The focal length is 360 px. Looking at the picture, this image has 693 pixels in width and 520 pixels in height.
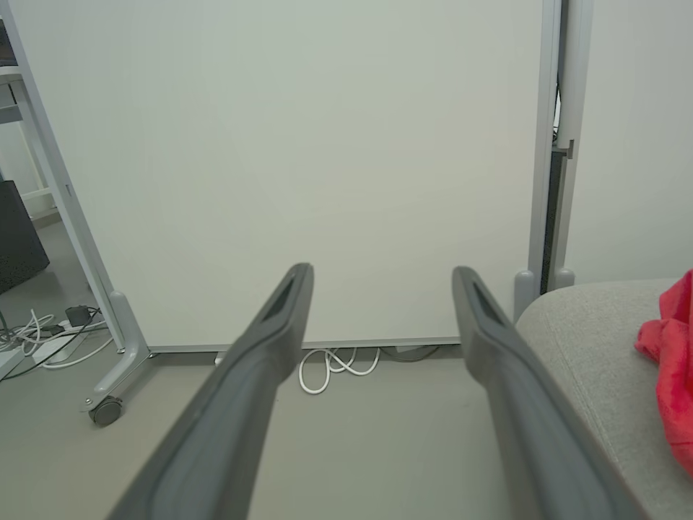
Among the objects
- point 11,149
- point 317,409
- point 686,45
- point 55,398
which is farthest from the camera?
point 11,149

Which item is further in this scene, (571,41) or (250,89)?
(250,89)

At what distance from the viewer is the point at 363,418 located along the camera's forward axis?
73.1 centimetres

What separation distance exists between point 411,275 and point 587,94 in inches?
18.25

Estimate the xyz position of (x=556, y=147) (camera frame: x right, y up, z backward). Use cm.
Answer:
(38.4, 20.7, -60.4)

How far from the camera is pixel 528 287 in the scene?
0.711 m

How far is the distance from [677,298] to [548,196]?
1.429 feet

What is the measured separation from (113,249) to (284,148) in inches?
19.19

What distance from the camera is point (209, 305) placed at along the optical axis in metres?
0.879

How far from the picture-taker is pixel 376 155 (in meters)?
0.664

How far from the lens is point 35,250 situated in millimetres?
1980

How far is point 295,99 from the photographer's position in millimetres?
650

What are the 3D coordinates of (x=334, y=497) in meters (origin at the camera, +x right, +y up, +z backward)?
(-0.020, -0.400, -0.591)

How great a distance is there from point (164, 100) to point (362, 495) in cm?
79.6

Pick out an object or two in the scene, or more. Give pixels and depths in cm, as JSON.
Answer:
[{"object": "seat", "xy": [591, 339], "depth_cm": 33.9}]

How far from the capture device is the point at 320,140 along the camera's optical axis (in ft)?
2.205

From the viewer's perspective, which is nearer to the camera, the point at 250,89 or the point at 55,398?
the point at 250,89

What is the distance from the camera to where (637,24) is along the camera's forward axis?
49.5 centimetres
